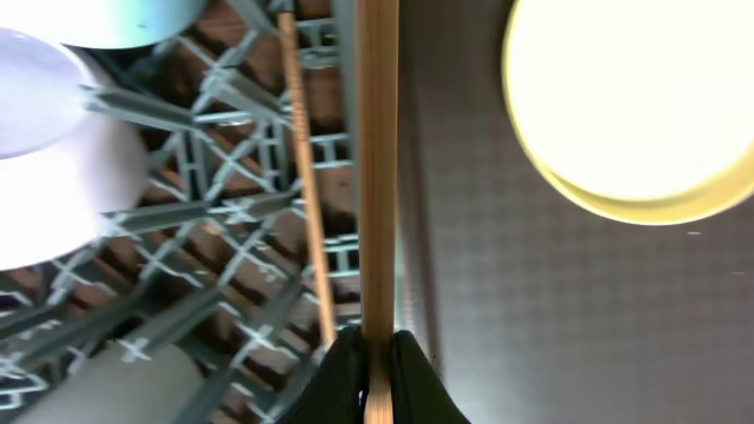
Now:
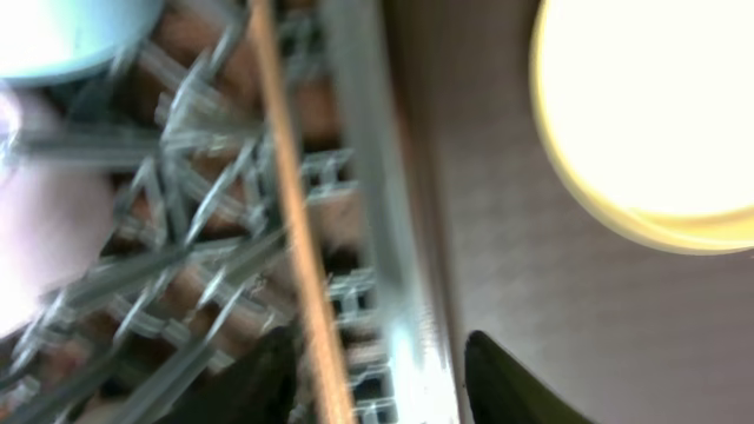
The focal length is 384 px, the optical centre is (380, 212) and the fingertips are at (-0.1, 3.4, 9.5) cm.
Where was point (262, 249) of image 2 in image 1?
[270, 210]
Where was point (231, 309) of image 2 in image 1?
[241, 261]
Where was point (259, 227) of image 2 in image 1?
[270, 190]
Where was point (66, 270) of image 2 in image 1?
[115, 206]
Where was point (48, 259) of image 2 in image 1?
[104, 194]
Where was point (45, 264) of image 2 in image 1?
[101, 197]
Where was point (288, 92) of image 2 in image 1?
[301, 79]
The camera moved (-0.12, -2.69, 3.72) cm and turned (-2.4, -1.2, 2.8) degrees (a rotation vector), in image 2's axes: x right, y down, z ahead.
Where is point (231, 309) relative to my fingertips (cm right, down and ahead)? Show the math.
Match in image 1: (241, 261)
Lens distortion: small
With the camera's turn undone = (241, 261) rotated by (2.4, 1.2, -2.8) degrees = (253, 251)
Parallax in y = 251 - 309 = -58 px
Pixels from centre = 251 - 212 = 39 px
Depth = (focal length * move down - pixels from centre * move ahead) / parallax = (384 * (-2.69) - 39 * 3.72) / (-58) = (-1032.96 - 145.08) / (-58) = -1178.04 / (-58) = 20.3 cm
Right of the camera = (x - centre x) * depth / focal length = (231 - 380) * 20.3 / 384 = -7.9 cm
Down from the camera = (y - centre y) * depth / focal length = (309 - 212) * 20.3 / 384 = 5.1 cm
Offset = (right, down, depth) - fingertips = (-7.9, 5.1, 20.3) - (-0.1, 3.4, 9.5) = (-7.8, 1.7, 10.8) cm
Between the fingers? no
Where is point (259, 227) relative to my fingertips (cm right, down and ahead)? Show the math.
Match in image 1: (270, 190)
Lens distortion: small
With the camera's turn undone = (270, 190) rotated by (2.4, 1.2, -2.8) degrees = (277, 179)
Parallax in y = 179 - 227 = -48 px
Pixels from centre = 179 - 212 = -33 px
Depth = (focal length * move down - pixels from centre * move ahead) / parallax = (384 * (-2.69) - (-33) * 3.72) / (-48) = (-1032.96 - (-122.76)) / (-48) = -910.2 / (-48) = 19.0 cm
Right of the camera = (x - centre x) * depth / focal length = (259 - 380) * 19.0 / 384 = -6.0 cm
Down from the camera = (y - centre y) * depth / focal length = (227 - 212) * 19.0 / 384 = 0.7 cm
Offset = (right, down, depth) - fingertips = (-6.0, 0.7, 19.0) - (-0.1, 3.4, 9.5) = (-5.9, -2.7, 9.5) cm
Between the fingers? no
